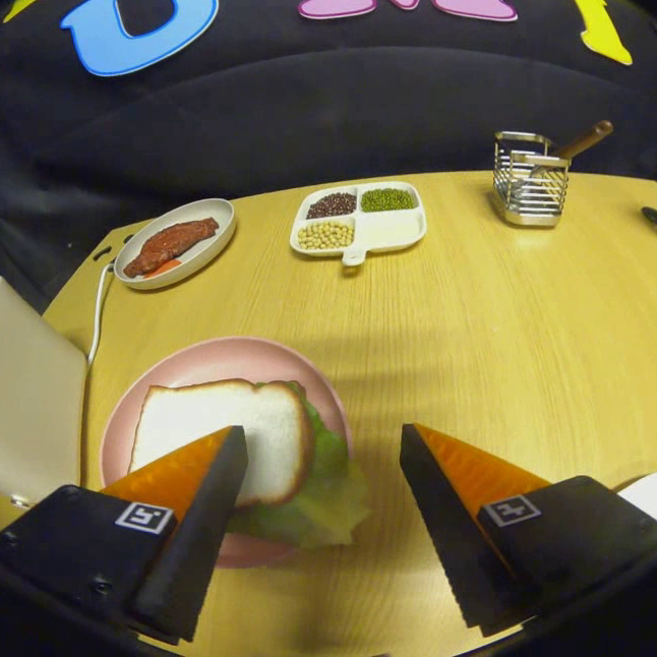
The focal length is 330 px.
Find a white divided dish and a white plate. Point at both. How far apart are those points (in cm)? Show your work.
White divided dish: pixel (384, 231), depth ≈ 35.5 cm
White plate: pixel (208, 207), depth ≈ 48.9 cm
Offset across the image ≈ 26.5 cm
Depth offset = 48.9 − 35.5 = 13.4 cm
Total distance = √(offset across the image² + depth offset²) = √(26.5² + 13.4²) = 29.7 cm
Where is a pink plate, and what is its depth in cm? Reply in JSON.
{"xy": [249, 358], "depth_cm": 25.2}
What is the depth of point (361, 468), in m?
0.198
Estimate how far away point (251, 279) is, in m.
0.362
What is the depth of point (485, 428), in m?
0.194
